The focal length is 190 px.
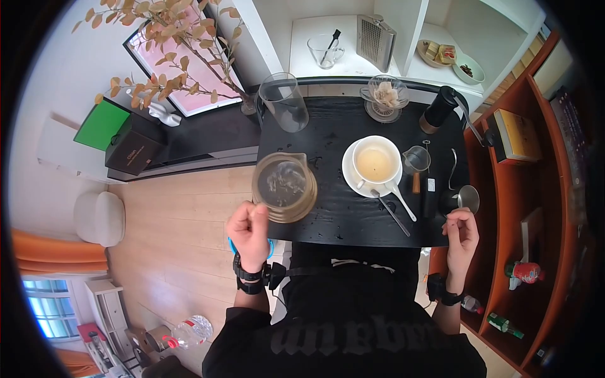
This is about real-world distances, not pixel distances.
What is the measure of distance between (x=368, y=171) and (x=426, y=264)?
95.7 centimetres

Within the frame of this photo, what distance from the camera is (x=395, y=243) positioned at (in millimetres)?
412

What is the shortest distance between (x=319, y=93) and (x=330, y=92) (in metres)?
0.058

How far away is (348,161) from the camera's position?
17.24 inches

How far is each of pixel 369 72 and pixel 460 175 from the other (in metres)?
0.383

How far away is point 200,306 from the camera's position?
1.188 meters

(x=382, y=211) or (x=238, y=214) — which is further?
(x=382, y=211)

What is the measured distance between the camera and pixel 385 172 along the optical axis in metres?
0.412

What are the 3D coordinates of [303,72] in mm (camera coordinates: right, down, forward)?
(-7, -362, 514)

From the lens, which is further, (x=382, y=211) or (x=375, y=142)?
(x=382, y=211)

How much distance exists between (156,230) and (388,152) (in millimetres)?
1798

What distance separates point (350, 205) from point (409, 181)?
0.167 m

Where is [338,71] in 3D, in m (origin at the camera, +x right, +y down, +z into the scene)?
(0.096, -0.347, 0.484)

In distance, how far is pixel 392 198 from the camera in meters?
0.424

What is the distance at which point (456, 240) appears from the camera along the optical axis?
0.248 metres

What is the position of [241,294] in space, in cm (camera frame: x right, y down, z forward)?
(-13.1, 21.6, 34.3)

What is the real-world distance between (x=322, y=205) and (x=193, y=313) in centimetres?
157.3

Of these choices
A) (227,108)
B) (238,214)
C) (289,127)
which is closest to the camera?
(238,214)

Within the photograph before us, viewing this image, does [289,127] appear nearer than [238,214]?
No

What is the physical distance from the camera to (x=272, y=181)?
0.361m

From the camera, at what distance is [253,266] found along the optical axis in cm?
28.5

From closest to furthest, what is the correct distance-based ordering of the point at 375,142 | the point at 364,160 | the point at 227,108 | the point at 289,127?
the point at 375,142, the point at 364,160, the point at 289,127, the point at 227,108

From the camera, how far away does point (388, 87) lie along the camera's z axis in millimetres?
392
